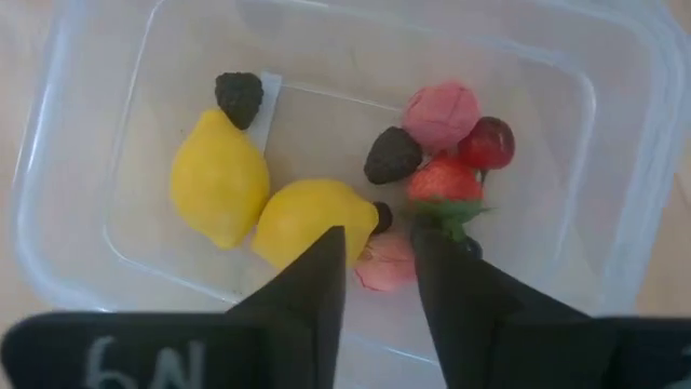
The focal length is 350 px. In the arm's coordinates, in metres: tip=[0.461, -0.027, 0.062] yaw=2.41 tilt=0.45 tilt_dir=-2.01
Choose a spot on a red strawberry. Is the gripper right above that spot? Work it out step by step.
Red strawberry: pixel (445, 182)
Spot straight below the gripper: (383, 247)
Error right in the image ≈ 0.024 m
Error up in the image ≈ 0.026 m
Image right, in the arm's axes = (cos(yaw), sin(yaw)) = (cos(2.41), sin(2.41)) = (-0.744, 0.668)
Image up, in the arm's axes = (-sin(yaw), cos(yaw)) = (-0.668, -0.744)
Move = error right × image right + error up × image up = 0.024 × (-0.744, 0.668) + 0.026 × (-0.668, -0.744) = (-0.035, -0.003) m
Target = tip + move = (0.461, -0.027) + (-0.035, -0.003) = (0.426, -0.030) m
Length of the move = √((-0.035)² + (-0.003)²) = 0.035 m
Lined up (within 0.02 m)? 0.035 ≥ 0.02, so no
